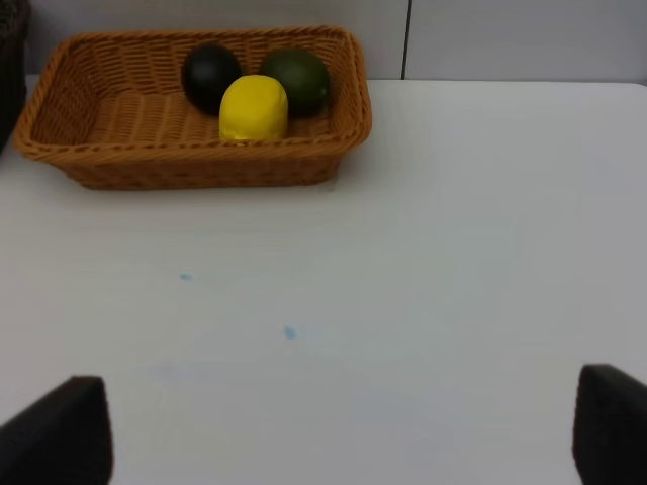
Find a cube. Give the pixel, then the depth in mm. I don't see the cube anywhere in the frame.
Depth to the lemon, please. Relative to the camera, the lemon sits at a depth of 517 mm.
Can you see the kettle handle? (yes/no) no
Does this frame include the orange basket? (yes/no) yes
